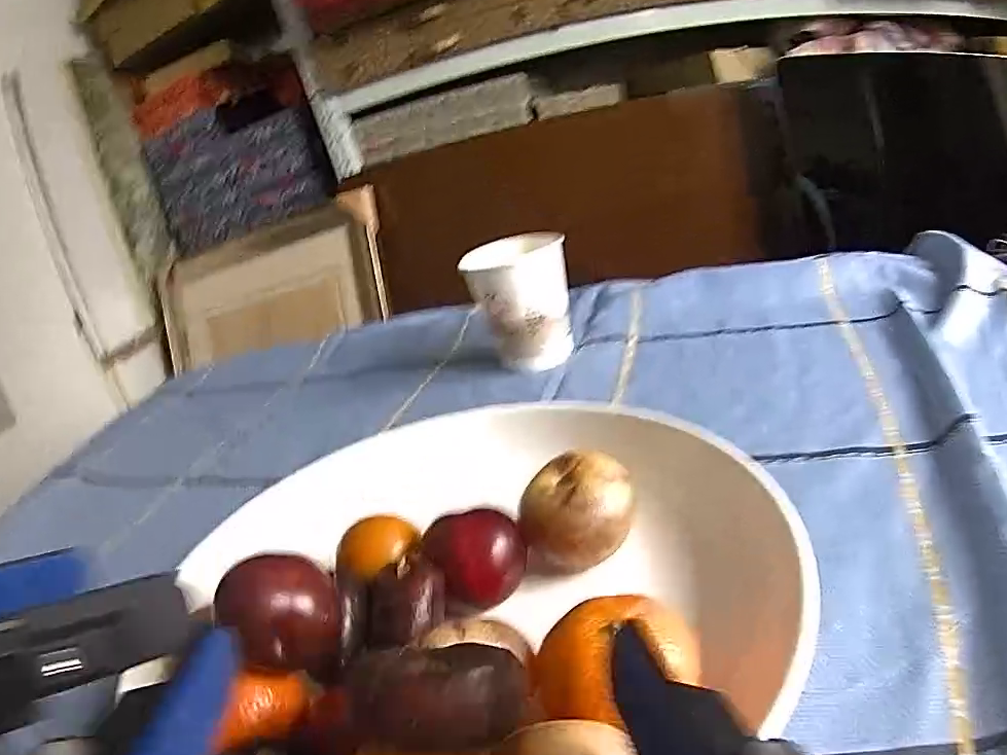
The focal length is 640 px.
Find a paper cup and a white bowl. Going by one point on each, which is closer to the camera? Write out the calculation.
Paper cup: at (520, 299), depth ≈ 41.1 cm
White bowl: at (778, 546), depth ≈ 18.5 cm
Compare the depths: 18.5 < 41.1
Closer to the camera: white bowl
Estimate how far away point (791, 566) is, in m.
0.172
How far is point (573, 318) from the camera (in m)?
0.481
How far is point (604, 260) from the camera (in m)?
1.156
